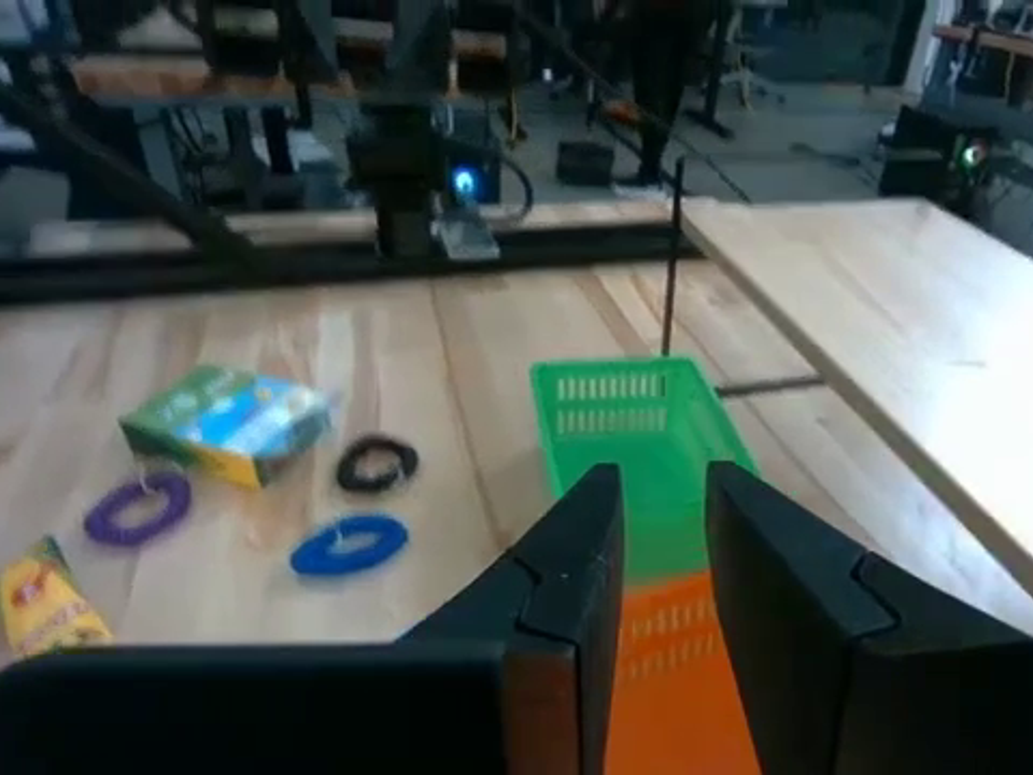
farther from lens, the yellow Crayola pack at pixel 231,420 or the orange tray = the yellow Crayola pack
width of the yellow Crayola pack at pixel 231,420 in scene = 10.7 centimetres
